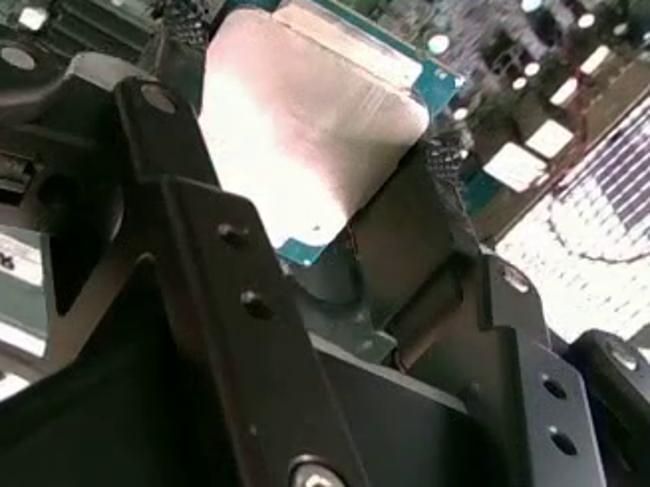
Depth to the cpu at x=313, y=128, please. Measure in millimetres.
~145 mm

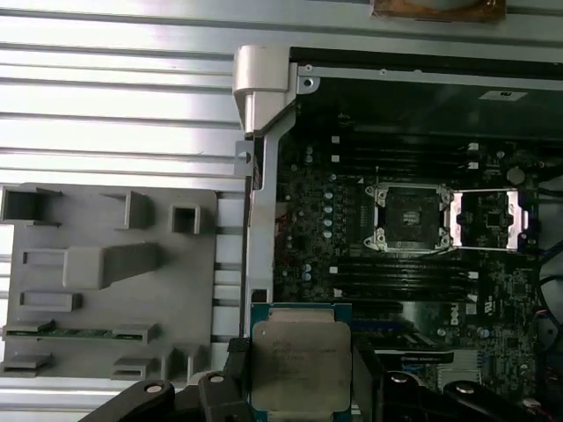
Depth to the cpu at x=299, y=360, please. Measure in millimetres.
~149 mm

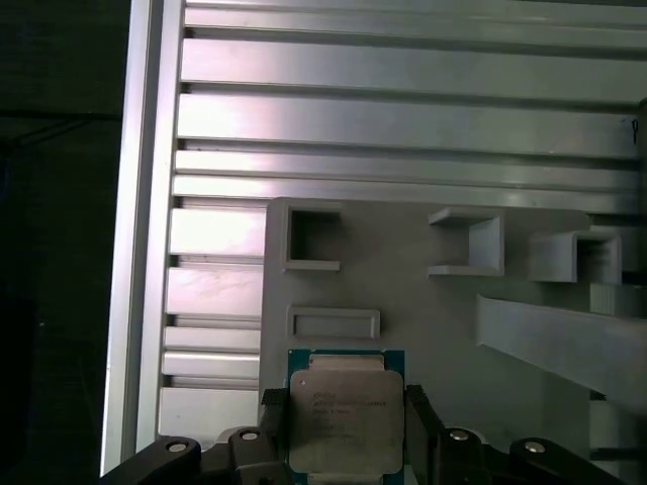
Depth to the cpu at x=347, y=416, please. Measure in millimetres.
~149 mm

